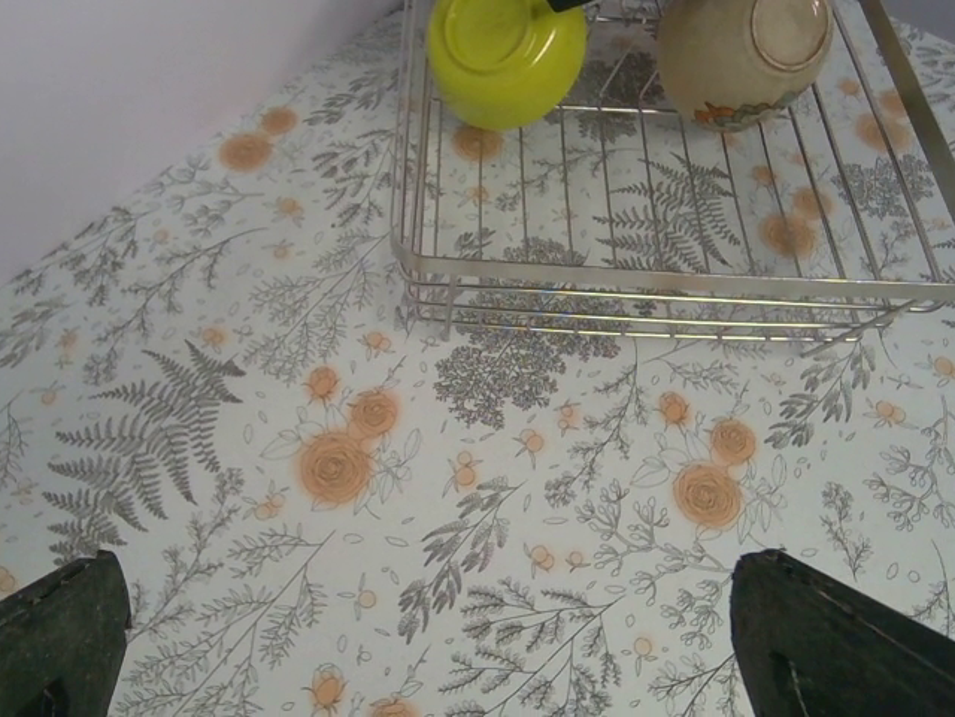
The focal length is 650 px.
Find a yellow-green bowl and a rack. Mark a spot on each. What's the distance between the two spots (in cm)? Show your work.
Yellow-green bowl: pixel (505, 44), depth ≈ 41.7 cm
Rack: pixel (618, 223), depth ≈ 47.1 cm
Gap across the image ≈ 13.9 cm
Depth gap = 47.1 - 41.7 = 5.4 cm
Total distance = sqrt(gap across the image^2 + depth gap^2) = sqrt(13.9^2 + 5.4^2) = 14.9 cm
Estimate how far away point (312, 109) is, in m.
0.521
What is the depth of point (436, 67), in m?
0.439
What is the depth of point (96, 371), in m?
0.414
